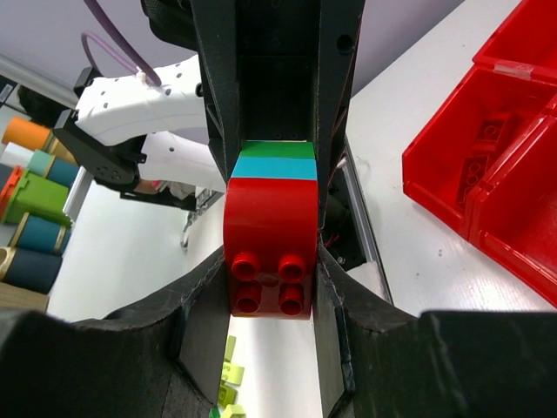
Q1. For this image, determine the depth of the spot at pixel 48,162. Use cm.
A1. About 237.6 cm

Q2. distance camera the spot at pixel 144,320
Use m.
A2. About 0.067 m

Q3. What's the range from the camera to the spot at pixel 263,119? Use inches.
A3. About 7.9 in

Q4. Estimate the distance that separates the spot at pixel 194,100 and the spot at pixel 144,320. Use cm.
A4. About 29.0 cm

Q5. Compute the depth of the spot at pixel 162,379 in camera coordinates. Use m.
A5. About 0.064 m

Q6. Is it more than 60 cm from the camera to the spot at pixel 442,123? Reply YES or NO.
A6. NO

